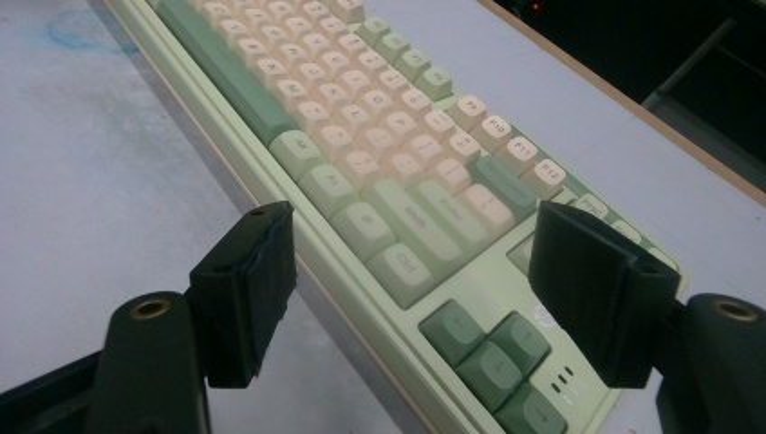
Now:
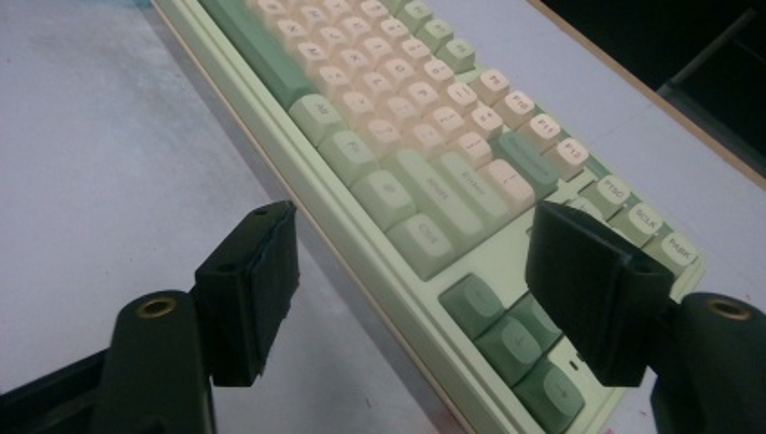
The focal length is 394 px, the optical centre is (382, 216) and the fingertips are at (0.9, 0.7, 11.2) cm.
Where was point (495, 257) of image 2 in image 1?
[475, 282]
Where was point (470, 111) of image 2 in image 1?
[448, 137]
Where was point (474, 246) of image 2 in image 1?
[453, 273]
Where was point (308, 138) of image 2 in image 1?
[288, 173]
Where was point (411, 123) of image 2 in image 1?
[389, 153]
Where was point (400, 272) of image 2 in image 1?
[380, 302]
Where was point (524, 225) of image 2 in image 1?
[504, 248]
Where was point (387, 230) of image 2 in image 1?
[366, 261]
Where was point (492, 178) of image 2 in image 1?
[470, 203]
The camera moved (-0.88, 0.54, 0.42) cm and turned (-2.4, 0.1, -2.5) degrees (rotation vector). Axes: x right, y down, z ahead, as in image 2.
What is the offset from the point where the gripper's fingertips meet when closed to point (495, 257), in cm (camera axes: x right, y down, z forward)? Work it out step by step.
In image 1: (475, 282)
Lens distortion: small
Without the rotation = (475, 282) rotated by (2.4, -0.1, 2.5) degrees = (471, 269)
Shift in x = 471 - 495 = -24 px
Pixels from centre = 471 - 382 = 89 px
Depth = (focal length · move right - pixels from centre · move ahead) / shift = (394 · (-0.88) - 89 · 0.42) / (-24) = (-346.72 - 37.38) / (-24) = -384.1 / (-24) = 16.0 cm
Right of the camera = (x - centre x) · depth / focal length = (495 - 382) · 16.0 / 394 = 4.6 cm
Down from the camera = (y - centre y) · depth / focal length = (257 - 216) · 16.0 / 394 = 1.7 cm
From the fingertips = (right, down, depth) - fingertips = (4.6, 1.7, 16.0) - (0.9, 0.7, 11.2) = (3.7, 1.0, 4.8) cm
Between the fingers? no
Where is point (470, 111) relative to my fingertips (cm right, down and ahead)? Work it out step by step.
In image 1: (448, 137)
Lens distortion: small
Without the rotation = (448, 137) rotated by (2.4, -0.1, 2.5) degrees = (452, 123)
Shift in x = 452 - 470 = -18 px
Pixels from centre = 452 - 382 = 70 px
Depth = (focal length · move right - pixels from centre · move ahead) / shift = (394 · (-0.88) - 70 · 0.42) / (-18) = (-346.72 - 29.4) / (-18) = -376.12 / (-18) = 20.9 cm
Right of the camera = (x - centre x) · depth / focal length = (470 - 382) · 20.9 / 394 = 4.7 cm
Down from the camera = (y - centre y) · depth / focal length = (111 - 216) · 20.9 / 394 = -5.6 cm
From the fingertips = (right, down, depth) - fingertips = (4.7, -5.6, 20.9) - (0.9, 0.7, 11.2) = (3.8, -6.3, 9.7) cm
Between the fingers? no
